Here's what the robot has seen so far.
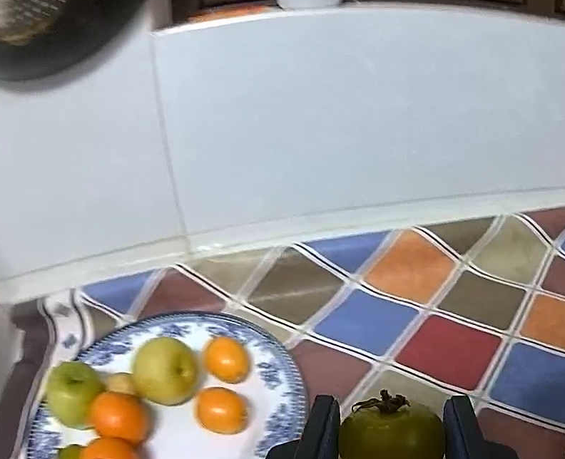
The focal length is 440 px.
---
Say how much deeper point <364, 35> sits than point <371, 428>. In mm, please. 233
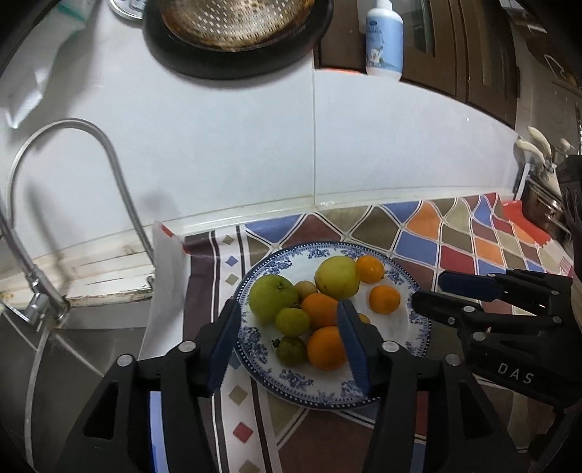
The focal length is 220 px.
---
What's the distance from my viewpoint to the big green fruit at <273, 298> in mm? 202
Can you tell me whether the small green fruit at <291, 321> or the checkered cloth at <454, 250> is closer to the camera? small green fruit
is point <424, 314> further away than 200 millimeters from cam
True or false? false
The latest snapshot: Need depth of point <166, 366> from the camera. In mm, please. 62
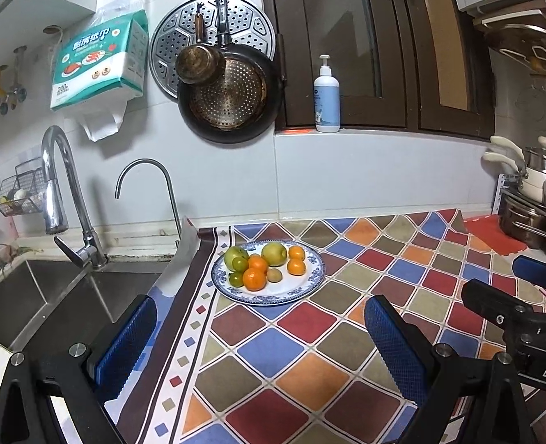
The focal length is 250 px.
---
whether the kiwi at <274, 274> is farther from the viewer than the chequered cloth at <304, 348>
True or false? true
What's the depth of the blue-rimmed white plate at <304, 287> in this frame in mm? 422
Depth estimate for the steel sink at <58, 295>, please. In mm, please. 435
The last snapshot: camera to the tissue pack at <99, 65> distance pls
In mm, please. 352
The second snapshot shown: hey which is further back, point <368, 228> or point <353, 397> point <368, 228>
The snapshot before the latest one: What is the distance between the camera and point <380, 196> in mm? 337
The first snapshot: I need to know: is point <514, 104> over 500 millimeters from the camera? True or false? false
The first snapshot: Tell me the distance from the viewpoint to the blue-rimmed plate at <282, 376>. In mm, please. 296
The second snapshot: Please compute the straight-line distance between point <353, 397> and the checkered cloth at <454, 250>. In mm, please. 296
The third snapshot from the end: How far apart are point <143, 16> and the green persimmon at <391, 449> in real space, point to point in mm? 346
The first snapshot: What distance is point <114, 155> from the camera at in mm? 364
